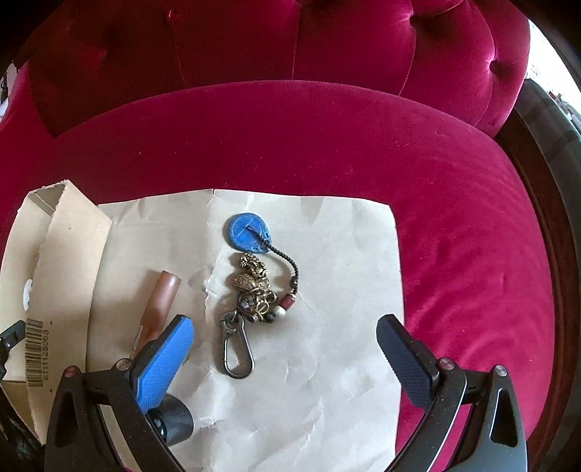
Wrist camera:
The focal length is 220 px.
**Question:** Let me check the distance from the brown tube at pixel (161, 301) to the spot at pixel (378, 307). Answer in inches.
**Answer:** Around 5.7 inches.

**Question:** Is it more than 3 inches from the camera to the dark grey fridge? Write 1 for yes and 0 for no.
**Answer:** This photo doesn't show any dark grey fridge.

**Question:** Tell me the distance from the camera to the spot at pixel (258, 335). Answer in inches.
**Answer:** About 5.1 inches.

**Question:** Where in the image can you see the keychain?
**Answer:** (254, 286)

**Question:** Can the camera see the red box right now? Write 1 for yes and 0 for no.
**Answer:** 0

